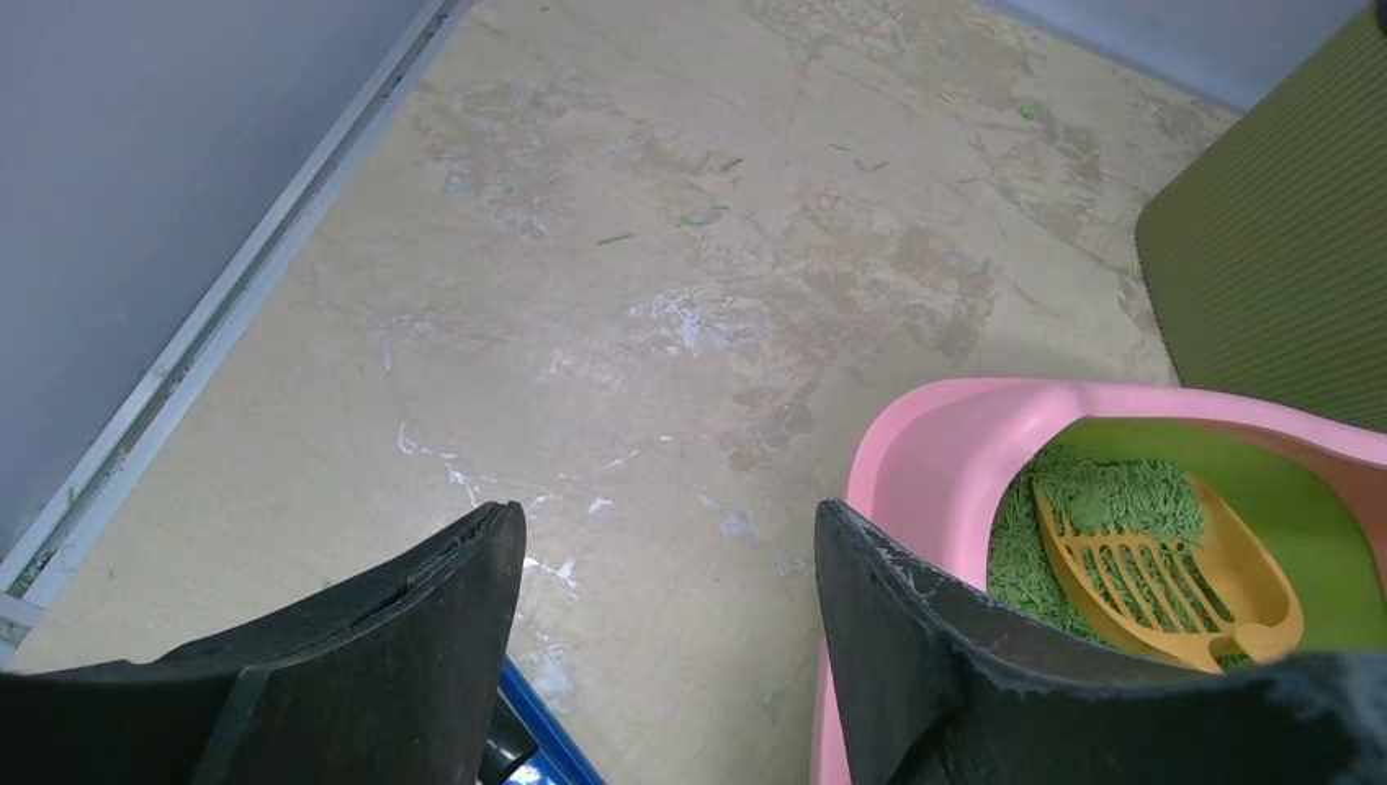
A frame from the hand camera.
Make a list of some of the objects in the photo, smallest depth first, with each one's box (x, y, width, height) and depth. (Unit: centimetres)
- pink litter box: [811, 379, 576, 406]; 26.9 cm
- yellow slotted scoop: [1032, 476, 272, 198]; 34.9 cm
- olive green bin: [1135, 8, 252, 424]; 38.4 cm

